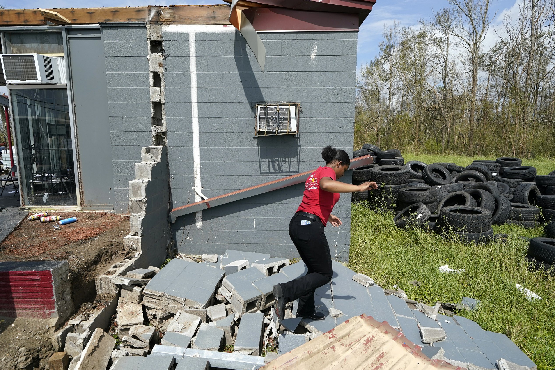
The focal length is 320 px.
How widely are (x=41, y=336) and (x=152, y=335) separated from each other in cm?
99

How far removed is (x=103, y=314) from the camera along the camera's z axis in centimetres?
368

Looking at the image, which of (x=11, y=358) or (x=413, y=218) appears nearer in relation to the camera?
(x=11, y=358)

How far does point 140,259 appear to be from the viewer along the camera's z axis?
4528 mm

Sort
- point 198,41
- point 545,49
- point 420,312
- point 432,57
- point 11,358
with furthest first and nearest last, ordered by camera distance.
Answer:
point 432,57 → point 545,49 → point 198,41 → point 420,312 → point 11,358

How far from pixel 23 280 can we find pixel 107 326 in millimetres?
985

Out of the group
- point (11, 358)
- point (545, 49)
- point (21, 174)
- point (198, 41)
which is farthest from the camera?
point (545, 49)

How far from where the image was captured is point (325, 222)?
3.44 metres

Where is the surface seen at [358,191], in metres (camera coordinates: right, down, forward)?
(0.81, 0.06, 3.19)

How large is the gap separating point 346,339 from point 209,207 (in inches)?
143

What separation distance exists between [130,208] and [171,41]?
2.72 m

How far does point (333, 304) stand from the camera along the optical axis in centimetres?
386

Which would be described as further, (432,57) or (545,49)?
(432,57)

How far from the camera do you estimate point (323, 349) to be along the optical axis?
2324mm

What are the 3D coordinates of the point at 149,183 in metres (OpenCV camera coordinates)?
(-1.84, -0.02, 4.78)

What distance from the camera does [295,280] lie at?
3.41m

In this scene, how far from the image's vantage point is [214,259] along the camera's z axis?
5415 millimetres

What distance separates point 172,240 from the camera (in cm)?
570

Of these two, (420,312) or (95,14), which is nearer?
(420,312)

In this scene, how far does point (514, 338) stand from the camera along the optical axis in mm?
3434

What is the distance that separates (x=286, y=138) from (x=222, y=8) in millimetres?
2237

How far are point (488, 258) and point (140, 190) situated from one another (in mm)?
5422

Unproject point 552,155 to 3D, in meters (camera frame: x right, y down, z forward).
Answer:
(15.08, -1.63, 17.00)
